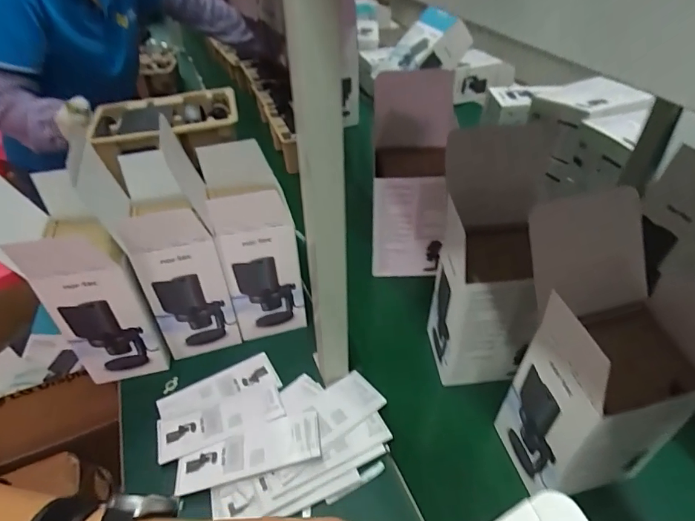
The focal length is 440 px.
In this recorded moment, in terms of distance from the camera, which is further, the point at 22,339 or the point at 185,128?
the point at 22,339

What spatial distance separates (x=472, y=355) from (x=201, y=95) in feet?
1.980

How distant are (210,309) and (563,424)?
51.1cm

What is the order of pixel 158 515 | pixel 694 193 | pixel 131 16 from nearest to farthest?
pixel 158 515 → pixel 694 193 → pixel 131 16

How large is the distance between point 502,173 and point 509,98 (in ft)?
1.695

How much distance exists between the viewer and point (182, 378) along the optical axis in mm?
739

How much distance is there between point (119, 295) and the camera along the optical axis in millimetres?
603

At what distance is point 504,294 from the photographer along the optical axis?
567 mm

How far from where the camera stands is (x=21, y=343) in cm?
115.1

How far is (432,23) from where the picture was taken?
1.311 meters

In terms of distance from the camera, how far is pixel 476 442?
670 mm

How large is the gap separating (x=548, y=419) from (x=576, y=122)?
647 millimetres

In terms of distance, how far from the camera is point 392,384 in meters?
1.072

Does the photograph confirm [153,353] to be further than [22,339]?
No

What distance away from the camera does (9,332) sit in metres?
1.160

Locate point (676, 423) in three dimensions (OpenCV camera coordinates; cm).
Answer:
(36.5, 18.2, 49.1)

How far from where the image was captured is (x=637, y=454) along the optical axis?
1.776ft

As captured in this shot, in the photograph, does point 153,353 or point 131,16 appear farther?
point 131,16

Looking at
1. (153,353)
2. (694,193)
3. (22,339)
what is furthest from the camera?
(22,339)

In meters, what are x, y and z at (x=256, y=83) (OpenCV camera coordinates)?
(-0.312, -0.607, 1.512)

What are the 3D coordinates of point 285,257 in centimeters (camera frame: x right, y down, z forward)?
(-9.5, -0.4, 67.9)

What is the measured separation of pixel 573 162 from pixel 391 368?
0.606 meters

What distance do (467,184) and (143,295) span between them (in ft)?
1.779
